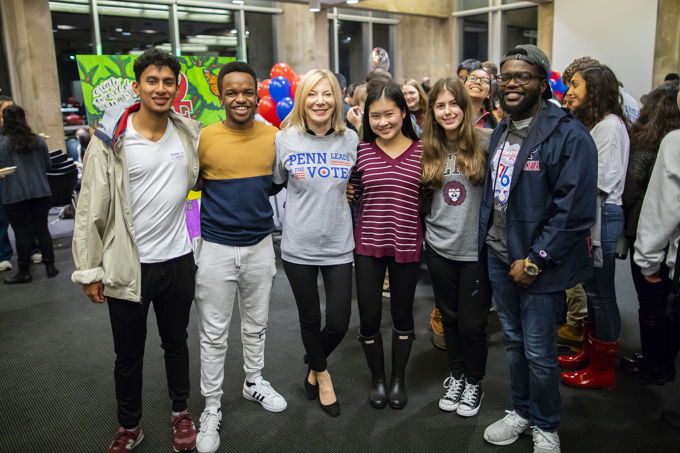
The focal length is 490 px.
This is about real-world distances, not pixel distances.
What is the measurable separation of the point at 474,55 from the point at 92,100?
37.4ft

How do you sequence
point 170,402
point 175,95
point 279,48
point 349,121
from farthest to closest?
point 279,48 > point 349,121 > point 170,402 > point 175,95

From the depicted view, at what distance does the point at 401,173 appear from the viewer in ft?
7.13

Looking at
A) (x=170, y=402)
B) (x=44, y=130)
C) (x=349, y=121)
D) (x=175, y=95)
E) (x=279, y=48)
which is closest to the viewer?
(x=175, y=95)

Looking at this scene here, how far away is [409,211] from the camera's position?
7.25 ft

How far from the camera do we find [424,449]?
214 cm

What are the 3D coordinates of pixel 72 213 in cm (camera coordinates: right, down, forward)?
(-403, -19, 745)

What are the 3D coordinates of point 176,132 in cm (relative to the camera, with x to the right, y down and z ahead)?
(-68, -39, 207)

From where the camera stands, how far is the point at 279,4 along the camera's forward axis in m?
10.9

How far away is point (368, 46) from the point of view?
1297 cm

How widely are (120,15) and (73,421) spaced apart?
29.9 ft

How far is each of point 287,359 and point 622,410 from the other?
70.4 inches

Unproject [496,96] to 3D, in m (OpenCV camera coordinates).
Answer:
(1.11, -0.93, 3.53)

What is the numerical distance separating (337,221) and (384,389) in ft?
3.03

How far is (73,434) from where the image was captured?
2.31m

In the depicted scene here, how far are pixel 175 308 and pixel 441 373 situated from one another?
1.53 metres

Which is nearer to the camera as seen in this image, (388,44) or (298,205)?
(298,205)

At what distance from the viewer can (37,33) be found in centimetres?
800

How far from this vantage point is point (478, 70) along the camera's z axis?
3.06 meters

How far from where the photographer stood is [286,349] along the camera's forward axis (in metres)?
3.13

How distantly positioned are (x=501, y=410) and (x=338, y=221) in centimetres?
124

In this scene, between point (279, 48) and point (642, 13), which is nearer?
point (642, 13)

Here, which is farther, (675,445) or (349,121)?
(349,121)
